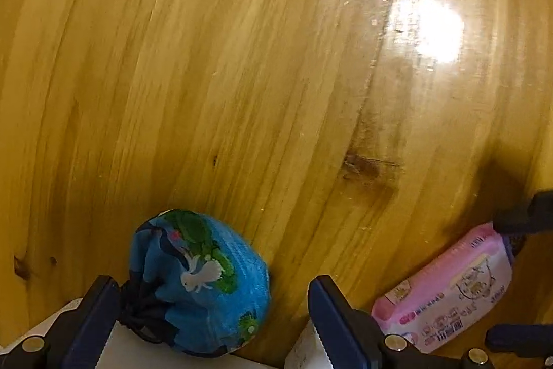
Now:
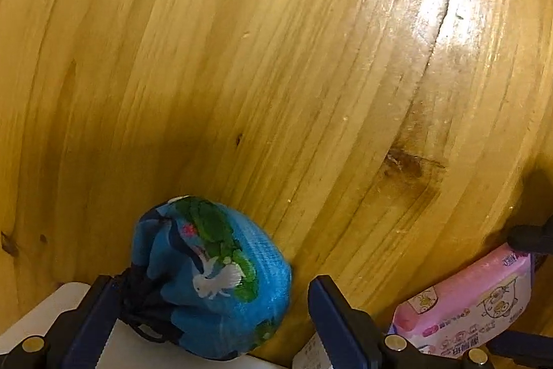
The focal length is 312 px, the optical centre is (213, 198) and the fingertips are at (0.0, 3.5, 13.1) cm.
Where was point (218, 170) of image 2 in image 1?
[200, 187]
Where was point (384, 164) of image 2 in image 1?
[342, 170]
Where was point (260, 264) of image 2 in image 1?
[237, 260]
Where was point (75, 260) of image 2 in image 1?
[82, 278]
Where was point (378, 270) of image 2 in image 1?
[352, 266]
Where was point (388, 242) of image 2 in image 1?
[357, 240]
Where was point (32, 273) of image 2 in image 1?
[43, 295]
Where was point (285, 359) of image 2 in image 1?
[276, 360]
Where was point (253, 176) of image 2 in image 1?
[230, 191]
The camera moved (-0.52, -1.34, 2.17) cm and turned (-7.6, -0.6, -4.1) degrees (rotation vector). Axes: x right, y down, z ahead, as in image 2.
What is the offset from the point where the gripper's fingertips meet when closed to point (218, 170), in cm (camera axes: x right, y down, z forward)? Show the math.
Match in image 1: (200, 187)
Lens distortion: small
Corrected for the turn = (200, 187) rotated by (7.6, 0.6, 4.1) degrees = (205, 144)
Disparity in y = 144 − 170 = -26 px
Pixels from centre = 144 − 198 = -54 px
Depth = (focal length × move down − pixels from centre × move ahead) / disparity = (312 × (-1.34) − (-54) × 2.17) / (-26) = (-418.08 − (-117.18)) / (-26) = -300.9 / (-26) = 11.6 cm
Right of the camera = (x − centre x) × depth / focal length = (218 − 213) × 11.6 / 312 = 0.2 cm
Down from the camera = (y − centre y) × depth / focal length = (170 − 198) × 11.6 / 312 = -1.0 cm
Offset = (right, down, depth) − fingertips = (0.2, -1.0, 11.6) − (0.0, 3.5, 13.1) = (0.2, -4.5, -1.5) cm
Between the fingers? no
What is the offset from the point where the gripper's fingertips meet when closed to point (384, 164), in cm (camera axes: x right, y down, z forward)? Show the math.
Match in image 1: (342, 170)
Lens distortion: too large to triangulate
Estimated depth ≈ 11.1 cm
Right of the camera ≈ 6.9 cm
Down from the camera ≈ -1.4 cm
Offset = (right, down, depth) − fingertips = (6.9, -1.4, 11.1) − (0.0, 3.5, 13.1) = (6.9, -4.9, -2.0) cm
Between the fingers? no
